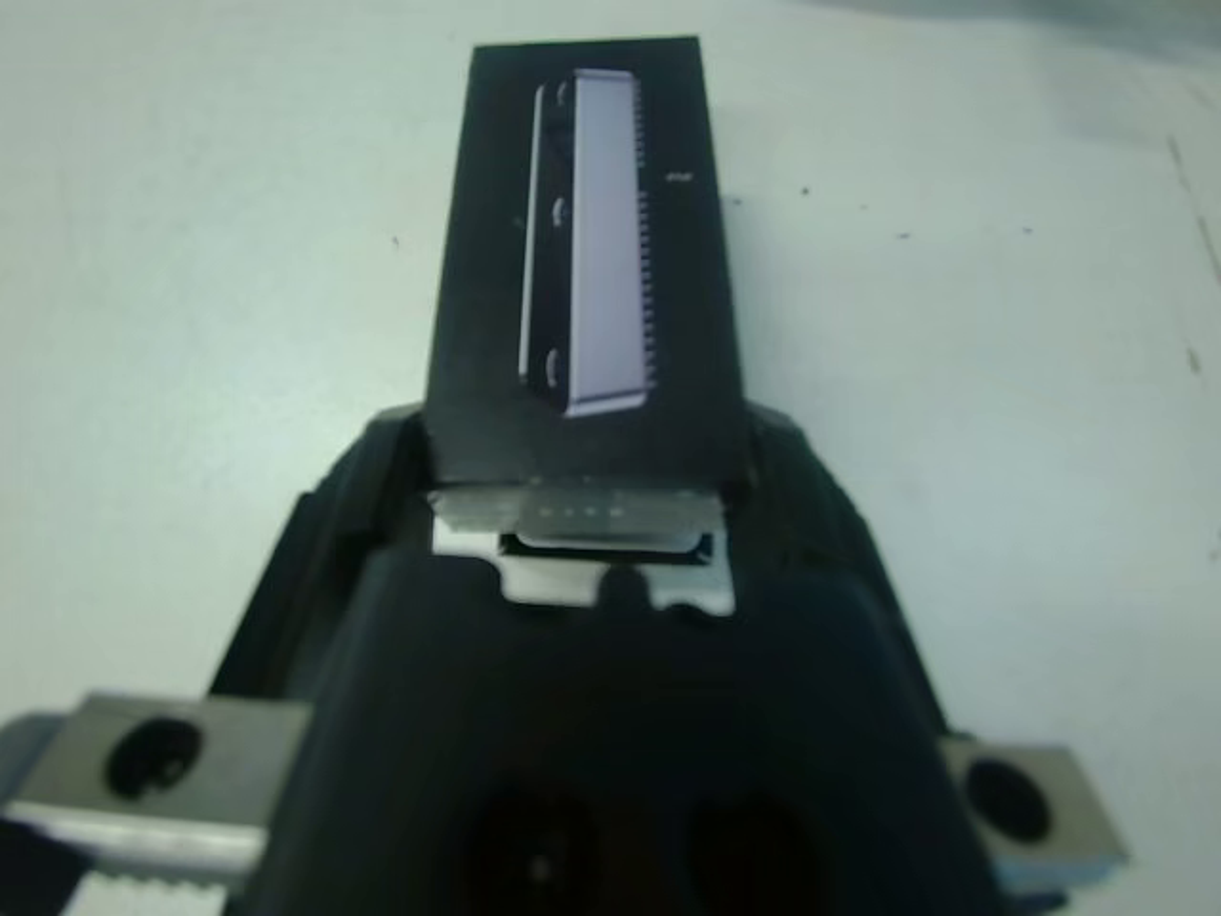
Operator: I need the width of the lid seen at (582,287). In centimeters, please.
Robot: Around 5 centimeters, I'd say.
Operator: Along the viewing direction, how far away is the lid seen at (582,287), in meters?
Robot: Approximately 0.10 meters.
